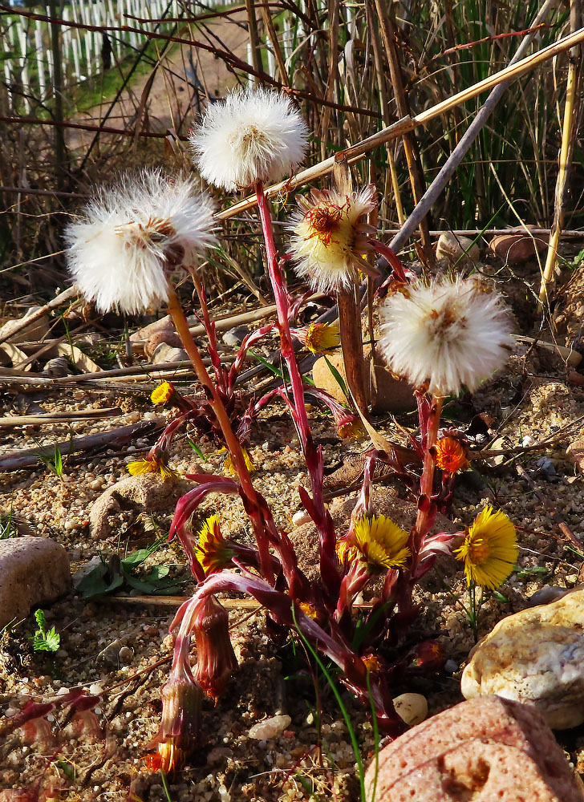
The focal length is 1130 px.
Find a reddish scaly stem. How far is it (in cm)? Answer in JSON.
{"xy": [224, 427], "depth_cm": 29.8}
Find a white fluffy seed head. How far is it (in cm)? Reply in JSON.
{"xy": [137, 241], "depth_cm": 27.2}
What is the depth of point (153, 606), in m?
0.39
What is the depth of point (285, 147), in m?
0.31
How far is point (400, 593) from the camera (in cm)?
32.8
